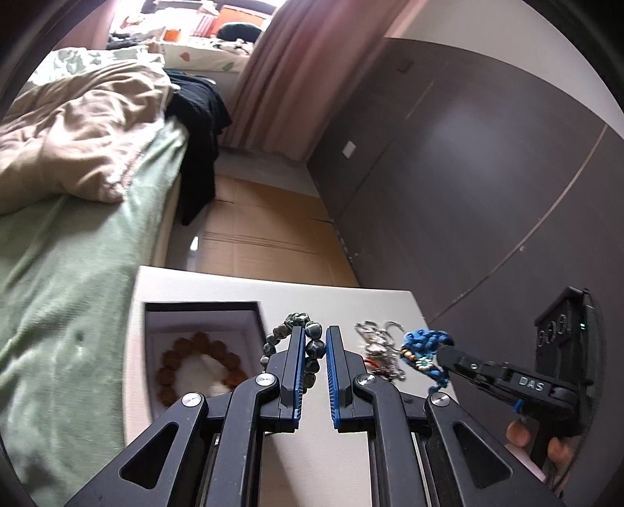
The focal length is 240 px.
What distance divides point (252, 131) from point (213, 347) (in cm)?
146.0

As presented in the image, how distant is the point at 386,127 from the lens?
981 mm

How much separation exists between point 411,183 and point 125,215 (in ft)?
3.034

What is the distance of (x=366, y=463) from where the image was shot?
0.643ft

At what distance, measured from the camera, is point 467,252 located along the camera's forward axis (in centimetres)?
63.9

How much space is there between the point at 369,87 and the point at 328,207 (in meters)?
0.805

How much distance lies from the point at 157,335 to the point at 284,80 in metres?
1.478

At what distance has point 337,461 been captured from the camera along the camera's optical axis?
7.41 inches

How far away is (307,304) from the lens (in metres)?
0.307

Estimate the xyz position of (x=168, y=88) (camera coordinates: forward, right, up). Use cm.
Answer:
(40.3, -38.3, 47.9)

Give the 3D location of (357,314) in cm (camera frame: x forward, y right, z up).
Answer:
(33.6, 6.2, -6.2)

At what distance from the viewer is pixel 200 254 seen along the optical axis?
0.804 metres

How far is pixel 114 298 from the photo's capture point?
0.190m

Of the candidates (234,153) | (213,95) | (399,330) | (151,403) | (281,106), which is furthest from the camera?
(234,153)

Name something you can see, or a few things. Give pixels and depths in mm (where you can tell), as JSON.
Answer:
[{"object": "open black box", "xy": [202, 311], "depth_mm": 187}, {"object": "brown bead bracelet", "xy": [195, 366]}, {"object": "dark green bead bracelet", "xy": [312, 347]}, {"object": "dark wardrobe wall", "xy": [468, 175], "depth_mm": 634}, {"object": "white table", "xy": [312, 449], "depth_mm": 190}]

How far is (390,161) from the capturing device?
95.6 cm

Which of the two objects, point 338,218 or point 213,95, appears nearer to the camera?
point 213,95

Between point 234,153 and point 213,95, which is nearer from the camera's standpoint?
point 213,95
